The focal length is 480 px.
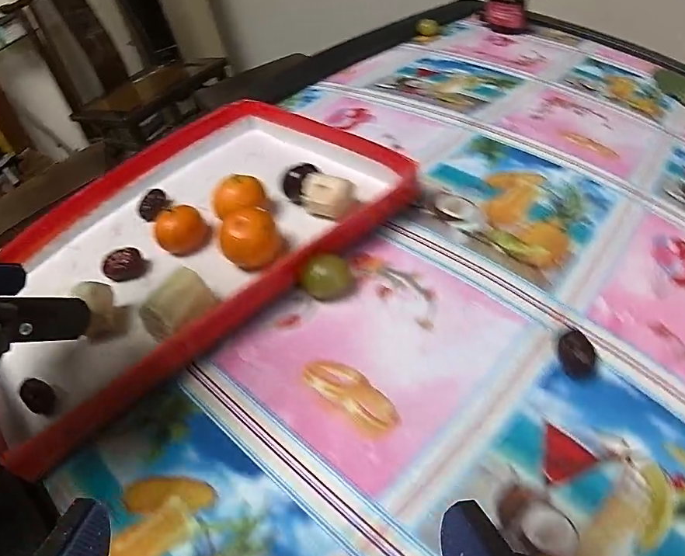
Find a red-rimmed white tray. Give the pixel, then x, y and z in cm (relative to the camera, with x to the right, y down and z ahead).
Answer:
[183,338], at (-7.7, 2.9, 22.3)

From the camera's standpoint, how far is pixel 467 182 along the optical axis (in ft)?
1.090

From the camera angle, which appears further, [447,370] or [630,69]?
[630,69]

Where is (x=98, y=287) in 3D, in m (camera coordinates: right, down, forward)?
(-0.141, 0.001, 0.254)

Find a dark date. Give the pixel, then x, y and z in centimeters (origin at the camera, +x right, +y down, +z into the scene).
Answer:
(577, 352), at (11.3, 3.0, 20.8)

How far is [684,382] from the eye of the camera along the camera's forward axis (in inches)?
7.97

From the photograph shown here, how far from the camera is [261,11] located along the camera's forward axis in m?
1.805

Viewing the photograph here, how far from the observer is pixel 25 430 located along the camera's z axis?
8.73 inches

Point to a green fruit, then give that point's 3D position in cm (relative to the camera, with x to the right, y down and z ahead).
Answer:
(327,276), at (-0.8, -0.1, 25.7)

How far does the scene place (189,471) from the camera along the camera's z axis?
7.87 inches

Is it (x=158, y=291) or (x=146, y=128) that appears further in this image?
(x=146, y=128)

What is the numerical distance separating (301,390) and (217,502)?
0.221ft

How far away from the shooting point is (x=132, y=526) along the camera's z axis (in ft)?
0.592

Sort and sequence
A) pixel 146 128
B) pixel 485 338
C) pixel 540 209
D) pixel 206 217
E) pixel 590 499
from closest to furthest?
pixel 590 499
pixel 485 338
pixel 540 209
pixel 206 217
pixel 146 128

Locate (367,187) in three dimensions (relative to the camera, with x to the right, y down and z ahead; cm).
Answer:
(1.9, -6.4, 33.4)

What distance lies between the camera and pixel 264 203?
0.307 metres

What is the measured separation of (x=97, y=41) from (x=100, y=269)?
155.5 cm

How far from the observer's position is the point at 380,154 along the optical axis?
321 mm

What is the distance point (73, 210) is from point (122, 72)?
4.906ft

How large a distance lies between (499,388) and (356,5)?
169.5 centimetres
